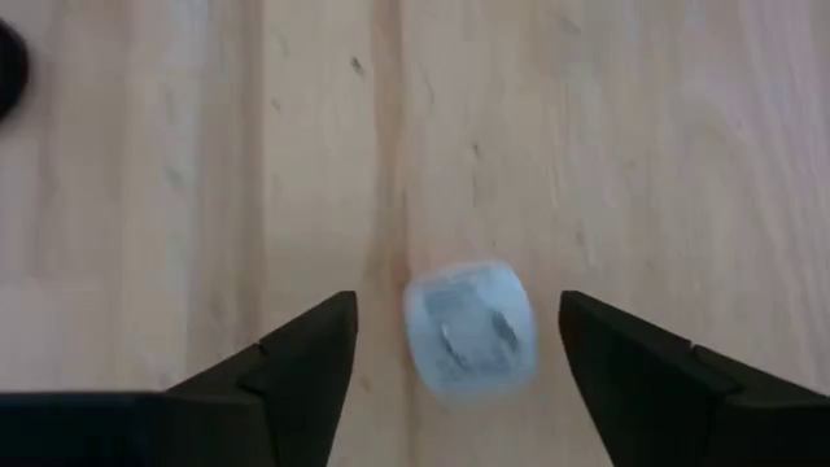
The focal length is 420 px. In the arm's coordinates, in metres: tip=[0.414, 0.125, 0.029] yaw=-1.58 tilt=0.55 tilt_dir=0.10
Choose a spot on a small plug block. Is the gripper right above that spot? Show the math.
Small plug block: pixel (468, 323)
Where the gripper would land: (457, 307)
Offset right in the picture ≈ 0.003 m
Offset up in the picture ≈ -0.004 m
Picture right, in the arm's axes = (cos(yaw), sin(yaw)) = (cos(-1.58), sin(-1.58)) = (-0.009, -1.000)
Picture up, in the arm's axes = (-sin(yaw), cos(yaw)) = (1.000, -0.009)
Move = offset right * picture right + offset up * picture up = 0.003 * (-0.009, -1.000) + (-0.004) * (1.000, -0.009) = (-0.004, -0.003) m
New position = tip + move = (0.414, 0.125) + (-0.004, -0.003) = (0.410, 0.122) m
Length of the move = sqrt((-0.004)^2 + (-0.003)^2) = 0.005 m
Lined up (within 0.02 m)? 0.005 < 0.02, so yes
